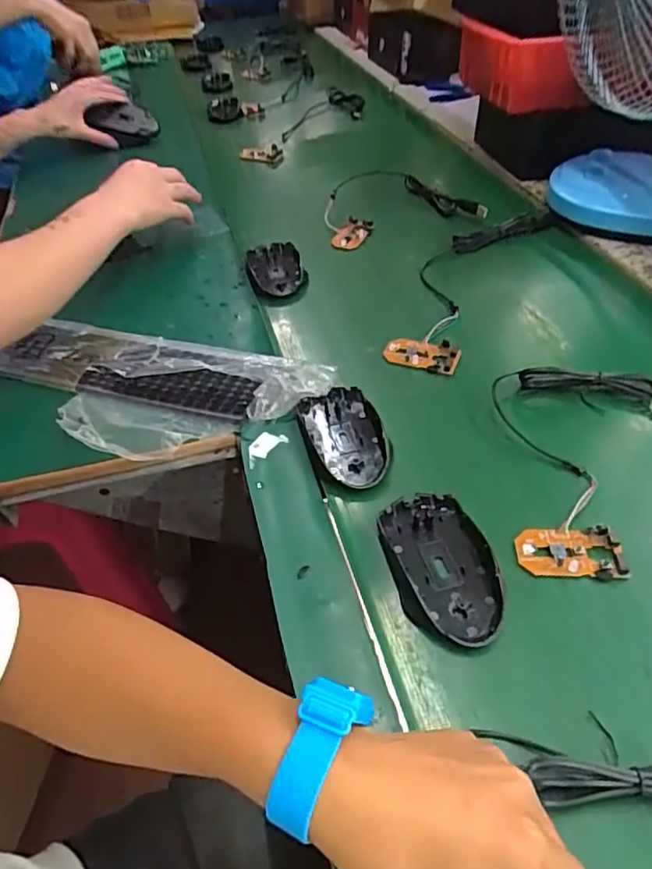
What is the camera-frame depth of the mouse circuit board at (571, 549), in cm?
39.3
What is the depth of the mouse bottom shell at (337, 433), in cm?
47.8
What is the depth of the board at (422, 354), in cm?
55.3
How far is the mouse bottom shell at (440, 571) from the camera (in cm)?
38.7
